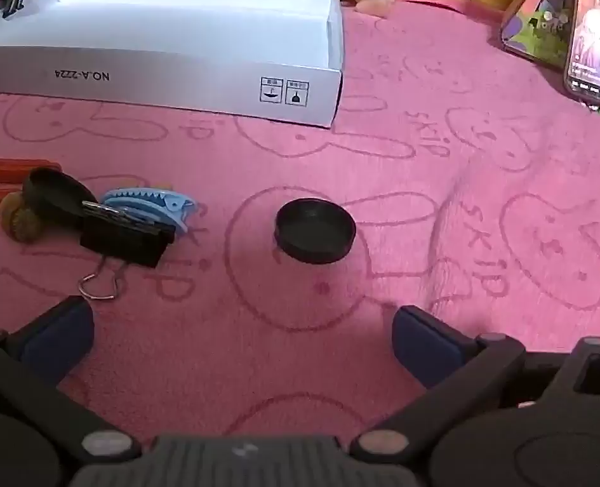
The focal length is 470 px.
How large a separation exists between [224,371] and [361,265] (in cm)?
7.4

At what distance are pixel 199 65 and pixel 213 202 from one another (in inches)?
3.45

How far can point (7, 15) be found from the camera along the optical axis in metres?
0.336

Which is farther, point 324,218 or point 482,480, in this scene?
point 324,218

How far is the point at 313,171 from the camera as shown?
0.237 metres

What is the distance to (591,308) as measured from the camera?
0.190 m

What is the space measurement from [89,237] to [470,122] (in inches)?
10.06

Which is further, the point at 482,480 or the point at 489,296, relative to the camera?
the point at 489,296

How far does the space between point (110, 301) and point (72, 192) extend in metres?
0.055

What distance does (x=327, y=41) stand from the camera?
0.376 meters

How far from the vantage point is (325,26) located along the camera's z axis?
403 millimetres

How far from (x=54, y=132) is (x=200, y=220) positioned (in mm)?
111

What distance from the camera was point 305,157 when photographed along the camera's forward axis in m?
0.245

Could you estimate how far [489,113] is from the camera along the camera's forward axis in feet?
1.061

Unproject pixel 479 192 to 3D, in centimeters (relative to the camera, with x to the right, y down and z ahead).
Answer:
(9.8, -2.6, 24.3)

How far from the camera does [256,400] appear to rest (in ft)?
0.470

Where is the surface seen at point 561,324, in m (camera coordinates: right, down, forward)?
(0.113, 0.037, 0.181)

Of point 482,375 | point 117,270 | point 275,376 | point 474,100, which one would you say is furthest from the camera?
point 474,100

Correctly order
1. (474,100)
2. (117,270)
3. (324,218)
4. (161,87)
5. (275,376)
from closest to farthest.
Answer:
(275,376) < (117,270) < (324,218) < (161,87) < (474,100)

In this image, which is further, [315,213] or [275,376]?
[315,213]

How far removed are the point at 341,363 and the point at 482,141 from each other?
0.198m

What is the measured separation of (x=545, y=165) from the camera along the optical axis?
277 mm

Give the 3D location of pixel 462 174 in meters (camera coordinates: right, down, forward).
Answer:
(0.092, -0.037, 0.253)
